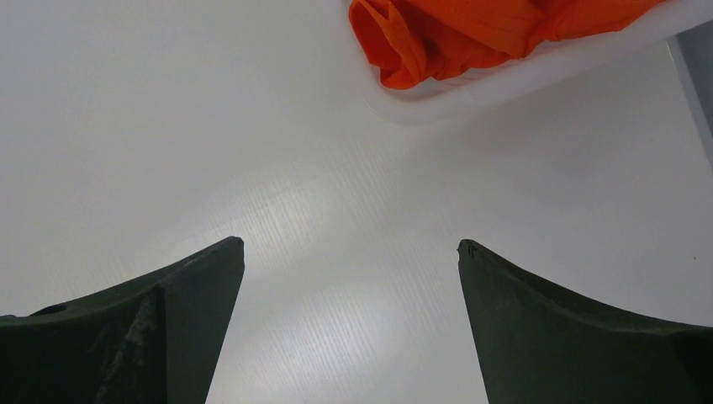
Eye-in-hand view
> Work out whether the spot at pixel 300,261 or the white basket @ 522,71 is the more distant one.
the spot at pixel 300,261
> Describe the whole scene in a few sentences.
A mostly bare, pale surface is seen from above, with two dark gripper fingers reaching in from the bottom corners. At the top, part of a white container with a rounded corner holds crumpled bright orange fabric. A grey strip runs along the right edge of the view.
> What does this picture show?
It shows a gripper's two dark fingers over a pale surface, with orange cloth in a white container at the top edge.
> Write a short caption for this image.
Gripper near orange cloth in white container
